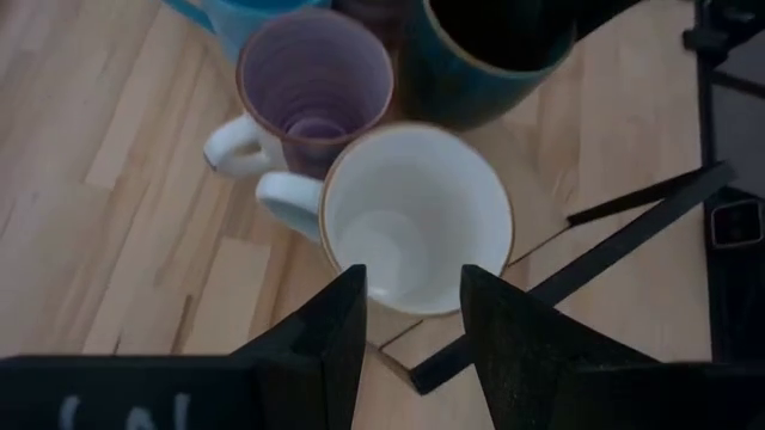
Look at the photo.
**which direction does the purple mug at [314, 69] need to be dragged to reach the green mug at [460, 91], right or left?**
right

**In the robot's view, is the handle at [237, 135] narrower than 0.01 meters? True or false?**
false

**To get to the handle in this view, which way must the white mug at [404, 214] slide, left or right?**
left

